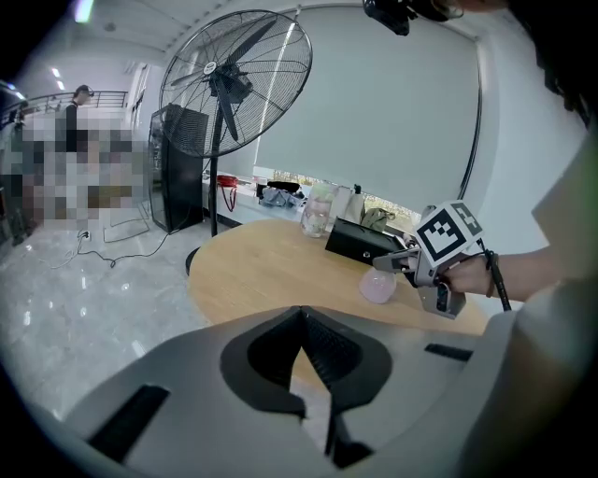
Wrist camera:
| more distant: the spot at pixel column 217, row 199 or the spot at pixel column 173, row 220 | the spot at pixel column 217, row 199 |
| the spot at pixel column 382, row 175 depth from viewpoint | 89 centimetres |
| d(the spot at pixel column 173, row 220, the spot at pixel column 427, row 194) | 210 centimetres |
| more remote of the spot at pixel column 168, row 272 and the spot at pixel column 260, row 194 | the spot at pixel column 260, row 194 |
